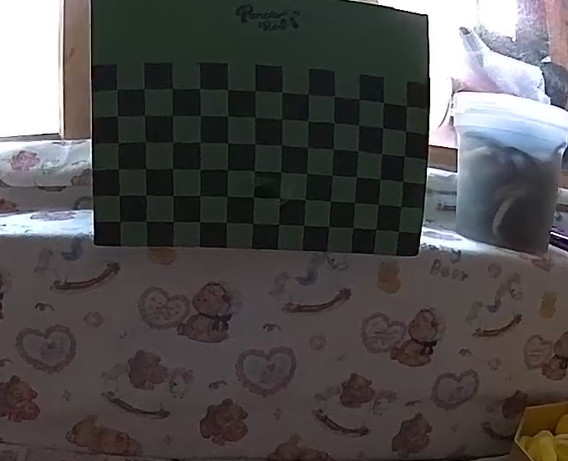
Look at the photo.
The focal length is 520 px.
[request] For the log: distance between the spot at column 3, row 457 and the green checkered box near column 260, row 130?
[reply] 25.5 cm
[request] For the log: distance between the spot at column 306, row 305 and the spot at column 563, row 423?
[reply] 22.3 cm
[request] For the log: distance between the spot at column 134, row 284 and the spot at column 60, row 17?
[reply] 27.9 cm
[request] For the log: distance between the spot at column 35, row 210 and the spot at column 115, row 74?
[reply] 16.6 cm
